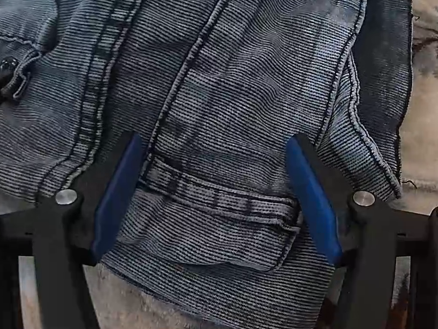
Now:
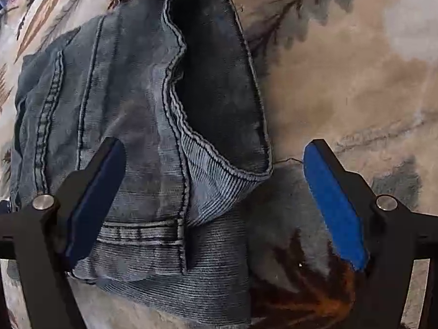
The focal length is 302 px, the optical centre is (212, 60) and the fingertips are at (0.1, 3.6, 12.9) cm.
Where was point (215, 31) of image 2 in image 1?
[387, 19]
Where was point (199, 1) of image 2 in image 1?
out of view
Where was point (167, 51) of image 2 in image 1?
[336, 5]
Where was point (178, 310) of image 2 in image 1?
[236, 316]
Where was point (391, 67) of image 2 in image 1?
out of view
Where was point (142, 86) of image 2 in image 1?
[294, 23]
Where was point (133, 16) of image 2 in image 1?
out of view
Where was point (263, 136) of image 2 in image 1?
[397, 150]
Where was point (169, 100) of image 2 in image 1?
[346, 69]
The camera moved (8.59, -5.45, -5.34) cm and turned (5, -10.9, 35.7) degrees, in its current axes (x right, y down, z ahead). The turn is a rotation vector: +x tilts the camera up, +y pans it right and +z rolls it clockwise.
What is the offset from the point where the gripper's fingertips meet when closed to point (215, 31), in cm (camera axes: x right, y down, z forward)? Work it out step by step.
Match in image 1: (387, 19)
Lens distortion: too large to triangulate
Estimated depth ≈ 17.6 cm
Right of the camera = (x - centre x) · depth / focal length = (215 - 212) · 17.6 / 302 = 0.2 cm
Down from the camera = (y - centre y) · depth / focal length = (31 - 60) · 17.6 / 302 = -1.7 cm
Offset = (right, down, depth) - fingertips = (0.2, -1.7, 17.6) - (0.1, 3.6, 12.9) = (0.1, -5.3, 4.7) cm
Would closing now pinch that exact spot? no
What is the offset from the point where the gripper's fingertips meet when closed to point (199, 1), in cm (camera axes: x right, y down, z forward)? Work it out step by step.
Match in image 1: out of view, so can't triangulate
Estimated depth ≈ 18.5 cm
Right of the camera = (x - centre x) · depth / focal length = (199 - 212) · 18.5 / 302 = -0.8 cm
Down from the camera = (y - centre y) · depth / focal length = (1 - 60) · 18.5 / 302 = -3.6 cm
Offset = (right, down, depth) - fingertips = (-0.8, -3.6, 18.5) - (0.1, 3.6, 12.9) = (-0.9, -7.2, 5.6) cm
Would closing now pinch that exact spot? no
